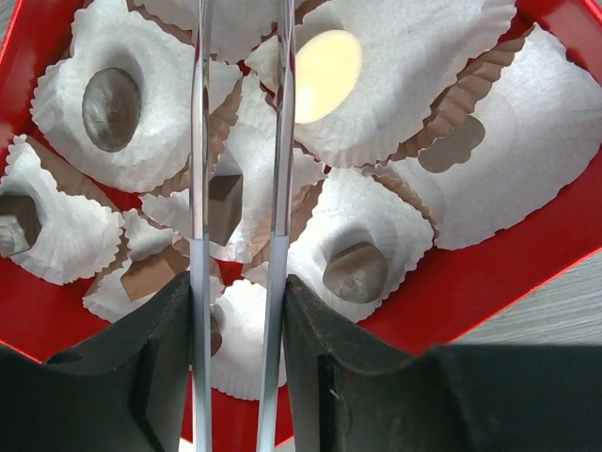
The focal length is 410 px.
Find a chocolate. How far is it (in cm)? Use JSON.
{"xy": [112, 94], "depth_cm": 17.2}
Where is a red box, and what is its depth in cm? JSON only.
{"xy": [464, 284], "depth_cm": 17.7}
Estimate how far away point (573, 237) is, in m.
0.146
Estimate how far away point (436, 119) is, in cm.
16.0
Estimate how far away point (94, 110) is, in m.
0.174
